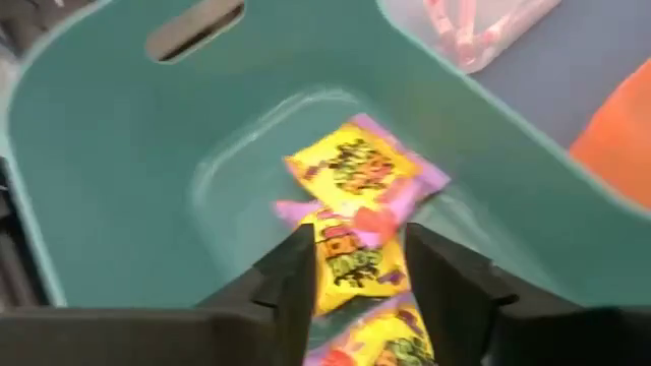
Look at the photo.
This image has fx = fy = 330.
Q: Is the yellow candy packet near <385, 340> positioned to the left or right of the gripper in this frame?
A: Right
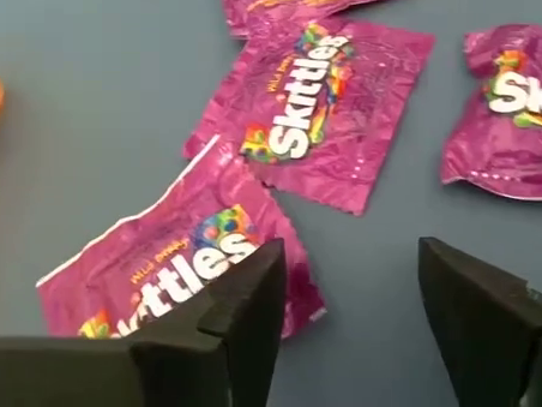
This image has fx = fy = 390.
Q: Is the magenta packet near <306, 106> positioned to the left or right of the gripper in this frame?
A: Left
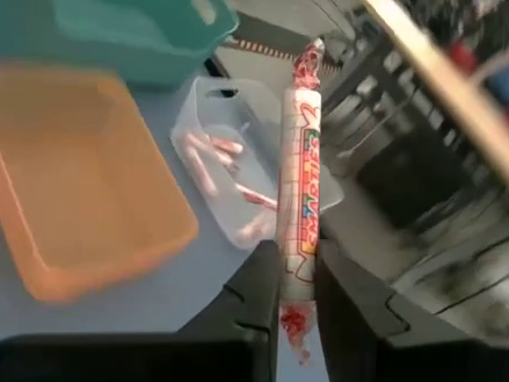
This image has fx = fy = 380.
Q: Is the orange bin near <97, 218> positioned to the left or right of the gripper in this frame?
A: Left
